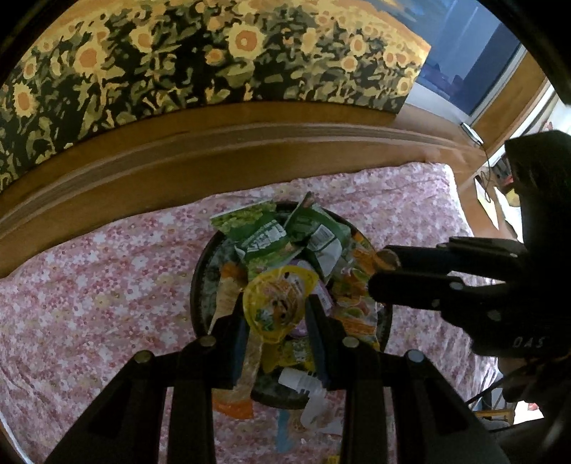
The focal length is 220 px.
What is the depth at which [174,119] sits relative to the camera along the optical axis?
0.434 ft

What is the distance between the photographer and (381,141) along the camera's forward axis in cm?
20.0

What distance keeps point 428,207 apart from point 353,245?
0.202 m

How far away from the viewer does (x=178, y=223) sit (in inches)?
6.46

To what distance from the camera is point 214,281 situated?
162 mm

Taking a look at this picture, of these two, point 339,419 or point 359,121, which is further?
point 359,121

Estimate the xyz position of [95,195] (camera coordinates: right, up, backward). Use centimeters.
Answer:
(-13.0, 3.5, -11.4)

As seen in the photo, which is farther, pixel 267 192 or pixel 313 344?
pixel 267 192

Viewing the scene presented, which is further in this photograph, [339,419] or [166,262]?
[166,262]

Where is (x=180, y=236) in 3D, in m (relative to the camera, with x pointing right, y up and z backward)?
(-0.078, 0.006, -0.166)

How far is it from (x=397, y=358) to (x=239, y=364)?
0.207 feet

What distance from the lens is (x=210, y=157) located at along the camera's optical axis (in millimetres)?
143

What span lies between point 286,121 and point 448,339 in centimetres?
30.2

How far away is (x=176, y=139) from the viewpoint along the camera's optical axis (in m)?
0.127

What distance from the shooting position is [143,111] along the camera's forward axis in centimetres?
11.9

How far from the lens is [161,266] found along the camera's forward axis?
0.157 meters

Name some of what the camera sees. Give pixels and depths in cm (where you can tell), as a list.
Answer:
- yellow-lidded jelly cup [278, 300]: 10.8 cm
- sunflower painting [214, 57]
- round dark tray [200, 282]: 15.4 cm
- bedspread [89, 293]
- wooden headboard [221, 150]: 14.2 cm

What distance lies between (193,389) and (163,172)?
13.6 centimetres
